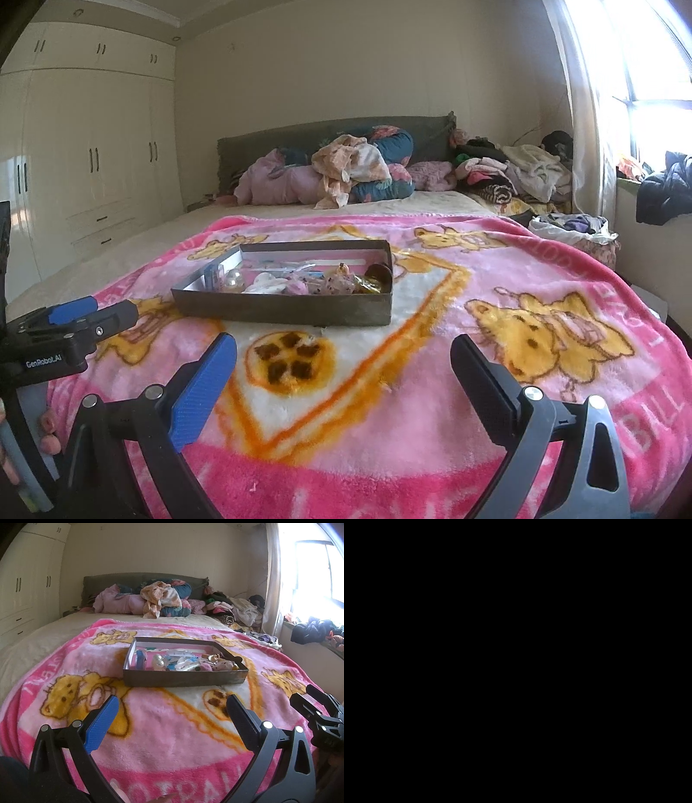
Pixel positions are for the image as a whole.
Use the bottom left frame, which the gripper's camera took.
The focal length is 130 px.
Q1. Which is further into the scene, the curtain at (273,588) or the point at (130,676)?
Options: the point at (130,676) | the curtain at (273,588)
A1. the curtain at (273,588)

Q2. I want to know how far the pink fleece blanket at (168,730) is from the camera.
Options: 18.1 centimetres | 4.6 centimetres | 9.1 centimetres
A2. 18.1 centimetres

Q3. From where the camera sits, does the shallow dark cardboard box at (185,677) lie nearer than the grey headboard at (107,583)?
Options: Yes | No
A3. Yes

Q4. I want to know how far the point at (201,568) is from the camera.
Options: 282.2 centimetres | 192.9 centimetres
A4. 192.9 centimetres

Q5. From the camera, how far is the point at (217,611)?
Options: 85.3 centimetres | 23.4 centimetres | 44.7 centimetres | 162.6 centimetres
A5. 162.6 centimetres

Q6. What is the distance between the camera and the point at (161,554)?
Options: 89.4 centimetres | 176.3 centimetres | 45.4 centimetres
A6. 176.3 centimetres

